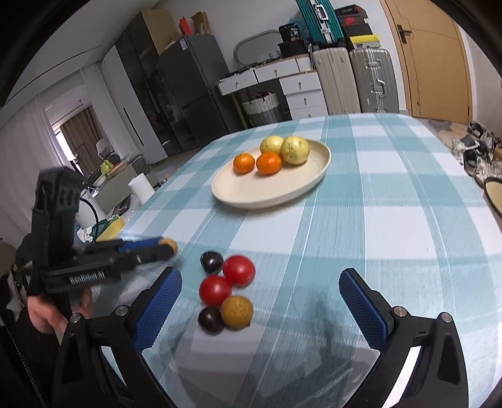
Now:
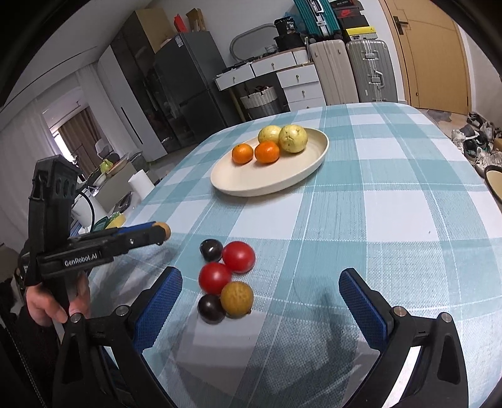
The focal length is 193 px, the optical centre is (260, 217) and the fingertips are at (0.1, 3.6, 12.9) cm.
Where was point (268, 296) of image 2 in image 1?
[268, 310]
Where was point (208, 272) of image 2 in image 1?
[208, 285]
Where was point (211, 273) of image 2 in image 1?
[212, 286]
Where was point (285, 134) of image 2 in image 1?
[287, 145]
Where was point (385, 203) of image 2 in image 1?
[385, 219]
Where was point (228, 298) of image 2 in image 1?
[228, 312]
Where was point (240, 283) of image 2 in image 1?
[240, 297]
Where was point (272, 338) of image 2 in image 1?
[271, 349]
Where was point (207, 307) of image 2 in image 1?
[207, 319]
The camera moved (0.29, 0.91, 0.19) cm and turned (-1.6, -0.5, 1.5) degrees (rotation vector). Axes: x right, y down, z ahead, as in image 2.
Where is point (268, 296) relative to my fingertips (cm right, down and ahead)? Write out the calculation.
Match in image 1: (268, 310)
Lens distortion: small
With the camera's turn undone = (268, 310) rotated by (1.6, 0.5, -1.5) degrees = (272, 303)
Shift in y = 303 − 296 = 7 px, too small to triangulate
Estimated depth ≈ 16.1 cm
Right of the camera ≈ 0.8 cm
Down from the camera ≈ 7.0 cm
From the fingertips = (right, down, depth) − fingertips = (0.8, 7.0, 16.1) − (0.1, 3.6, 12.9) = (0.7, 3.4, 3.2) cm
Is that point where the fingertips would close? no
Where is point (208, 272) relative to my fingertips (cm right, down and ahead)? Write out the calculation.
Match in image 1: (208, 285)
Lens distortion: small
With the camera's turn undone = (208, 285) rotated by (1.6, 0.5, -1.5) degrees = (212, 280)
Shift in y = 280 − 272 = 8 px, too small to triangulate
Estimated depth ≈ 16.7 cm
Right of the camera ≈ -4.7 cm
Down from the camera ≈ 5.1 cm
From the fingertips = (right, down, depth) − fingertips = (-4.7, 5.1, 16.7) − (0.1, 3.6, 12.9) = (-4.8, 1.5, 3.8) cm
Is that point where the fingertips would close? no
